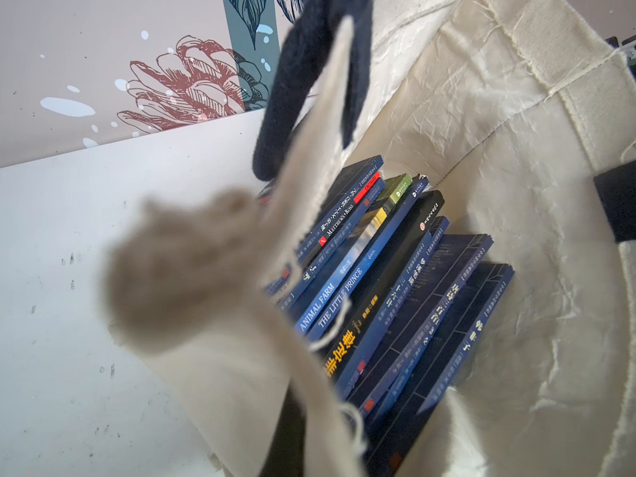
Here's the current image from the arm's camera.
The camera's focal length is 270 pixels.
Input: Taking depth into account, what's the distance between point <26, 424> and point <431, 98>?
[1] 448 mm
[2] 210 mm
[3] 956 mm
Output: 1
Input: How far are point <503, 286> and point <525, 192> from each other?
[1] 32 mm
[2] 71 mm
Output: 2
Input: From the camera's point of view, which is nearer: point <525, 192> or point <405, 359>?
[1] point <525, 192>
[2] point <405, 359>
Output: 2
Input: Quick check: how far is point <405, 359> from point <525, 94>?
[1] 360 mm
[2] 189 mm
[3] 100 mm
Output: 2
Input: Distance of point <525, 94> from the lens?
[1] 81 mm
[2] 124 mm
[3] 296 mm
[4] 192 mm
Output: 4
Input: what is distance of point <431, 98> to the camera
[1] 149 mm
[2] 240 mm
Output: 2
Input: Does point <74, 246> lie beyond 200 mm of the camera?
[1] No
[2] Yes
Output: 2
